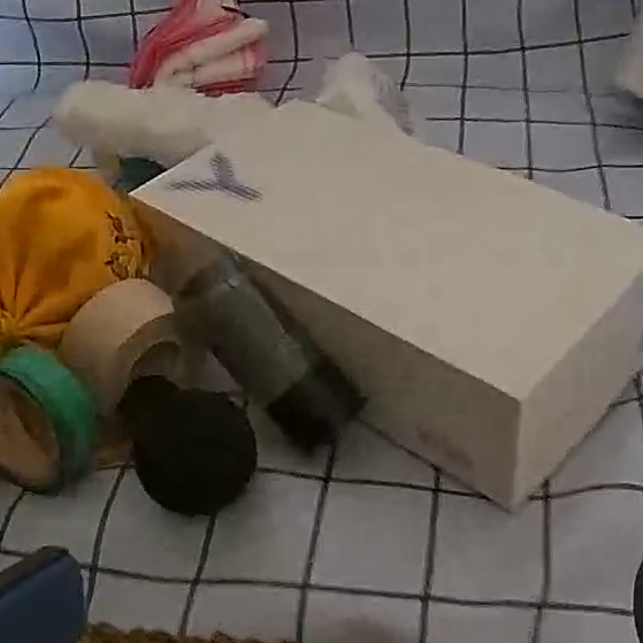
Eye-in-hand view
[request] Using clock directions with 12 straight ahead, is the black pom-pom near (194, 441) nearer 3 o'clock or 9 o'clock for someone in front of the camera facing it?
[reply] 3 o'clock
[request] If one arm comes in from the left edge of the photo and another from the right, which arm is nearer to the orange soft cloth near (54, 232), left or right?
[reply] left
